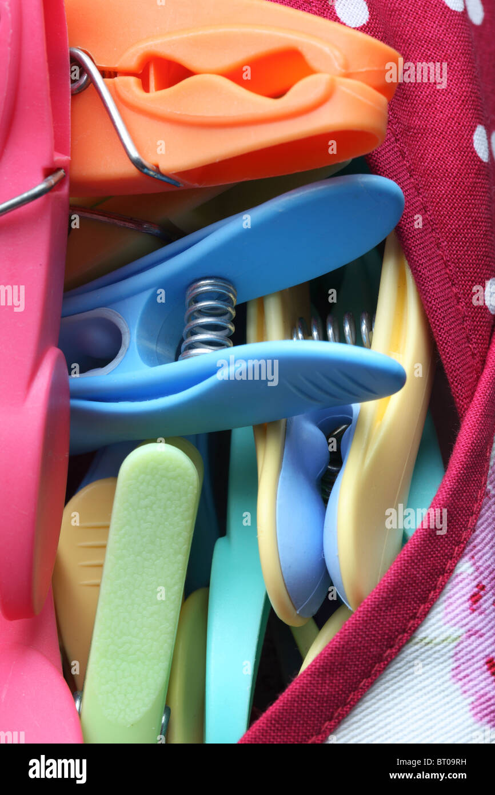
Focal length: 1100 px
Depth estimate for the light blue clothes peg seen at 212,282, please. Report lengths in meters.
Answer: Looks like 0.171 m.
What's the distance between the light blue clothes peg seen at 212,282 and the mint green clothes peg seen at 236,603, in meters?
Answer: That's roughly 0.050 m.
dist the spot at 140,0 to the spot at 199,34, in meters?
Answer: Looks like 0.012 m.
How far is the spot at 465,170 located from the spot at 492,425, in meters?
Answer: It's about 0.041 m.
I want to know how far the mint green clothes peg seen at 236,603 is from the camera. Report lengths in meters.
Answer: The camera is 0.172 m from the mint green clothes peg seen at 236,603.
